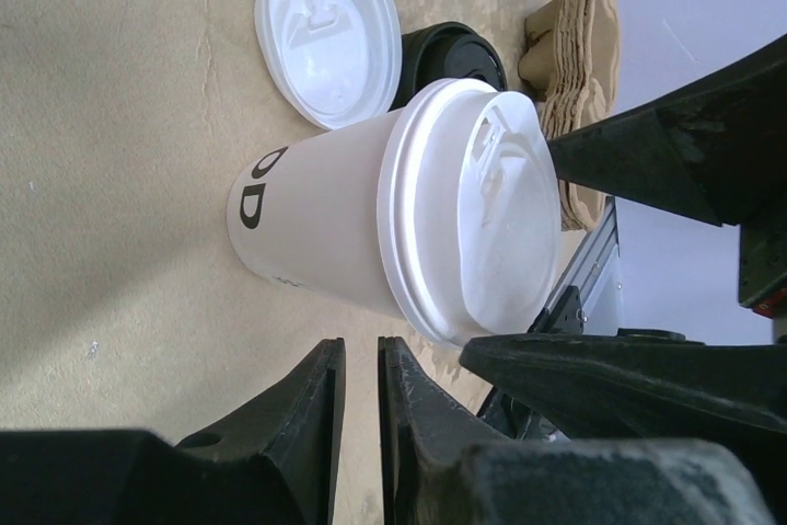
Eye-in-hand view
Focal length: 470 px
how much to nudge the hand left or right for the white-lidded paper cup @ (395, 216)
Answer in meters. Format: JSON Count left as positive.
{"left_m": -0.010}
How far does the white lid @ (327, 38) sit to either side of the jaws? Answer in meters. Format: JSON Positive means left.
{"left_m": 0.023}
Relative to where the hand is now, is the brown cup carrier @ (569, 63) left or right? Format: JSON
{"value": "right"}
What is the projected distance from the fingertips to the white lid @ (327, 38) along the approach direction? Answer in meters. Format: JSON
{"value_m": 0.166}
